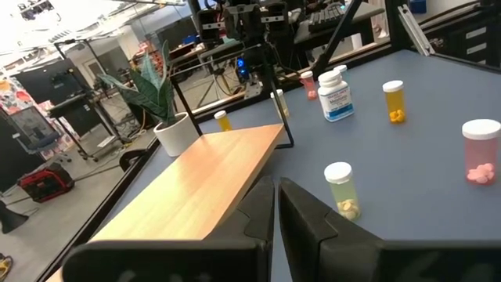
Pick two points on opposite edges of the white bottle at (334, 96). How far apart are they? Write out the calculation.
Physical size ≈ 10.2 cm
Opposite edges: (328, 71), (341, 118)
Size in the image = √((341 - 328)² + (118 - 71)²) = 49 px
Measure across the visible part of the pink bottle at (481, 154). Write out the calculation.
Physical size ≈ 7.6 cm
Opposite edges: (481, 119), (481, 184)
Size in the image = 184 - 119 = 65 px
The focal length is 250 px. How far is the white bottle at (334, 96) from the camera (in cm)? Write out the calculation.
Distance from the camera = focal length · physical size / size in the image = 250 · 10.2 / 49 = 52.0 cm
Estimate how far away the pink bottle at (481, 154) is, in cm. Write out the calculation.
Distance from the camera = focal length · physical size / size in the image = 250 · 7.6 / 65 = 29.2 cm
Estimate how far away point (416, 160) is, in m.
0.365
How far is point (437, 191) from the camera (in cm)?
31.0
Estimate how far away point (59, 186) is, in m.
3.387
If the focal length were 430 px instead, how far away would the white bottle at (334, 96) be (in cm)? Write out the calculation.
Distance from the camera = focal length · physical size / size in the image = 430 · 10.2 / 49 = 89.5 cm
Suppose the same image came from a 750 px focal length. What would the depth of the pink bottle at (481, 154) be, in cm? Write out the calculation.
Distance from the camera = focal length · physical size / size in the image = 750 · 7.6 / 65 = 87.7 cm
